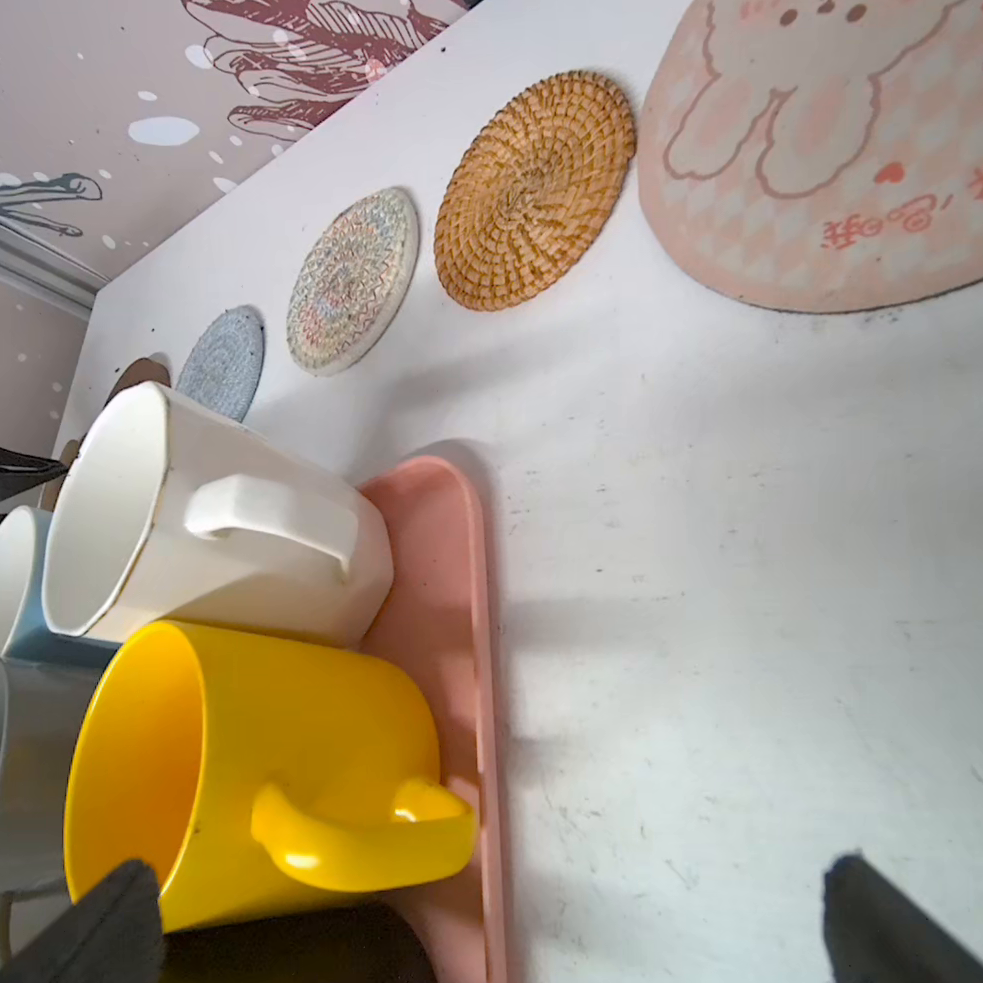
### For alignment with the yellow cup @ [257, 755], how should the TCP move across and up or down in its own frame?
6.1 cm to the left, then 5.0 cm down.

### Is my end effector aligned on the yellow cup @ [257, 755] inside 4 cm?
No.

